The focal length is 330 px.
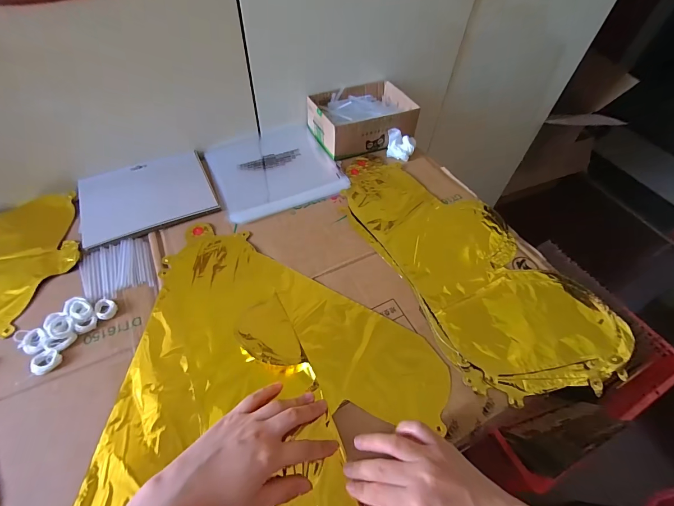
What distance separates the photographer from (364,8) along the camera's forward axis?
65.6 centimetres

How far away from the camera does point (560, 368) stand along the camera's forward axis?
0.403 m

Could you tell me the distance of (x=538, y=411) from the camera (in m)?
0.648

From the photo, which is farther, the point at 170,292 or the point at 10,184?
the point at 10,184

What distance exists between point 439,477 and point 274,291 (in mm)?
267

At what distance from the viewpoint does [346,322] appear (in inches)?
16.36

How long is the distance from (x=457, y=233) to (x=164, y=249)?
0.446 meters

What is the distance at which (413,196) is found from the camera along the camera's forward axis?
564 mm

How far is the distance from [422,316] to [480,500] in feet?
0.630

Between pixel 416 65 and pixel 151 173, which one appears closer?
pixel 151 173

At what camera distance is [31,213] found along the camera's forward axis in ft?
1.793

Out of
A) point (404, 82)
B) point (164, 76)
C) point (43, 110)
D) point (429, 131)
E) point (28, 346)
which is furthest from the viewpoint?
point (429, 131)

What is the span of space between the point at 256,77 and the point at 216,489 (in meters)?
0.708

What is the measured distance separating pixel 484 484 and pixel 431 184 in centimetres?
44.4

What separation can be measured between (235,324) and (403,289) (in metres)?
0.225

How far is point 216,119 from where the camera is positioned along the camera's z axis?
2.062 feet

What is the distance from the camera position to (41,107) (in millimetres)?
476

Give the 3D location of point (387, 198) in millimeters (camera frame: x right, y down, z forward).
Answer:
(86, -94, 557)

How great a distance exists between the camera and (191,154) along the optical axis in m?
0.614

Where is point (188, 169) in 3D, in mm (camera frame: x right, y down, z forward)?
(-285, -160, 616)

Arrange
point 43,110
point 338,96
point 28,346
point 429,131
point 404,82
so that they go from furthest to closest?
point 429,131 > point 404,82 > point 338,96 > point 43,110 > point 28,346

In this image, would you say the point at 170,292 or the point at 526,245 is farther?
the point at 526,245

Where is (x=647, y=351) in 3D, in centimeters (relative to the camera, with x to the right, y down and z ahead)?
(68.1, 21.6, 73.5)
